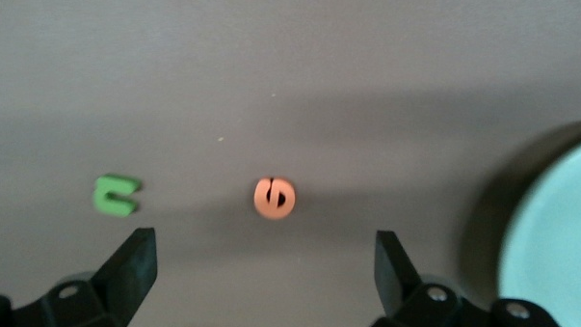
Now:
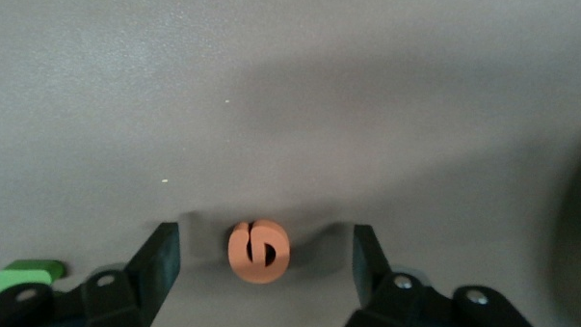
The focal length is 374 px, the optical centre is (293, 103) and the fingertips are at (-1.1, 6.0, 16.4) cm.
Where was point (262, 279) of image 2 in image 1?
[273, 215]
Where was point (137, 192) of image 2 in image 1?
[198, 145]
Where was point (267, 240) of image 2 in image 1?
[281, 191]
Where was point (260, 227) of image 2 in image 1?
[279, 182]
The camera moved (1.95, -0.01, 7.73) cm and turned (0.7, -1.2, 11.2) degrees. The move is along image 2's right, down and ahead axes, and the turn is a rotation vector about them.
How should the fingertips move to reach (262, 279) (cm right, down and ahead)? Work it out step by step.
In image 1: (273, 215)
Lens distortion: small
Without the rotation = (273, 215) rotated by (-0.7, 1.2, -11.2) degrees = (303, 221)
Parallax in y = 221 - 279 = -58 px
Pixels from centre = 221 - 103 = 118 px
Depth = (focal length × move down - pixels from centre × move ahead) / parallax = (374 × (-0.01) - 118 × 7.73) / (-58) = (-3.74 - 912.14) / (-58) = -915.88 / (-58) = 15.8 cm
Right of the camera = (x - centre x) × depth / focal length = (262 - 293) × 15.8 / 374 = -1.3 cm
Down from the camera = (y - centre y) × depth / focal length = (279 - 103) × 15.8 / 374 = 7.4 cm
From the fingertips = (right, down, depth) - fingertips = (-1.3, 7.4, 15.8) - (-1.1, 6.0, 16.4) = (-0.2, 1.4, -0.6) cm
Between the fingers? maybe
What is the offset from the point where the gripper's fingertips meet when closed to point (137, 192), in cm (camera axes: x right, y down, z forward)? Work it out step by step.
In image 1: (198, 145)
Lens distortion: small
Without the rotation = (198, 145) rotated by (-0.7, 1.2, -11.2) degrees = (216, 166)
Parallax in x = 216 - 137 = 79 px
Pixels from centre = 216 - 293 = -77 px
Depth = (focal length × move right - pixels from centre × move ahead) / parallax = (374 × 1.95 - (-77) × 7.73) / 79 = (729.3 - (-595.21)) / 79 = 1324.51 / 79 = 16.8 cm
Right of the camera = (x - centre x) × depth / focal length = (137 - 293) × 16.8 / 374 = -7.0 cm
Down from the camera = (y - centre y) × depth / focal length = (192 - 103) × 16.8 / 374 = 4.0 cm
From the fingertips = (right, down, depth) - fingertips = (-7.0, 4.0, 16.8) - (-1.1, 6.0, 16.4) = (-5.9, -2.0, 0.4) cm
Between the fingers? no
